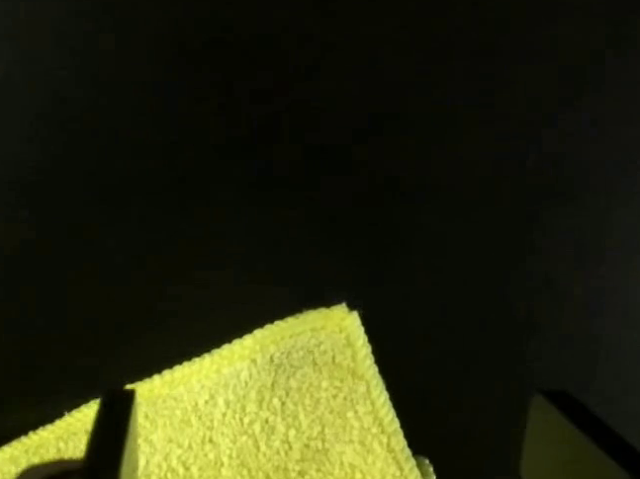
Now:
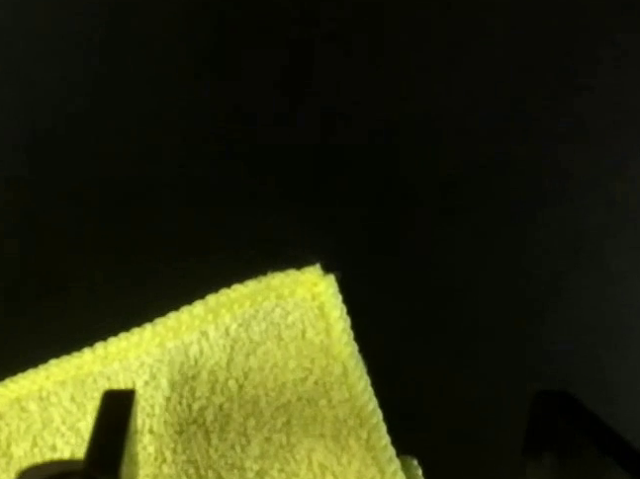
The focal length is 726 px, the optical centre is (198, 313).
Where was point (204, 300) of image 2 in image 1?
[252, 334]
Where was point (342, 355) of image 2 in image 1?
[366, 375]
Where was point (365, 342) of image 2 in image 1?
[384, 364]
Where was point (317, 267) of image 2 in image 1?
[343, 305]
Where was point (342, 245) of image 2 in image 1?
[363, 286]
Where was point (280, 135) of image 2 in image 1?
[311, 202]
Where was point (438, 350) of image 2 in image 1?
[444, 367]
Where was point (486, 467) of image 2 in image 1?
[487, 463]
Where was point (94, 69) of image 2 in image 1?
[165, 158]
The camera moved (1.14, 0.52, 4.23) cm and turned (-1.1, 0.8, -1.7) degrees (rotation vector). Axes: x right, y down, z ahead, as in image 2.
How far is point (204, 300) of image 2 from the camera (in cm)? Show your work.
In image 1: (252, 334)
Lens distortion: small
Corrected for the turn = (252, 334) rotated by (1.1, -0.8, 1.7) degrees = (241, 321)
Parallax in x = 241 - 204 = 37 px
Pixels from centre = 241 - 198 = 43 px
Depth = (focal length * move right - pixels from centre * move ahead) / parallax = (726 * 1.14 - 43 * 4.23) / 37 = (827.64 - 181.89) / 37 = 645.75 / 37 = 17.5 cm
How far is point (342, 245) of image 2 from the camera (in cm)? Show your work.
In image 1: (363, 286)
Lens distortion: small
Corrected for the turn = (363, 286) rotated by (1.1, -0.8, 1.7) degrees = (353, 277)
Parallax in y = 277 - 245 = 32 px
Pixels from centre = 277 - 313 = -36 px
Depth = (focal length * move down - pixels from centre * move ahead) / parallax = (726 * 0.52 - (-36) * 4.23) / 32 = (377.52 - (-152.28)) / 32 = 529.8 / 32 = 16.6 cm
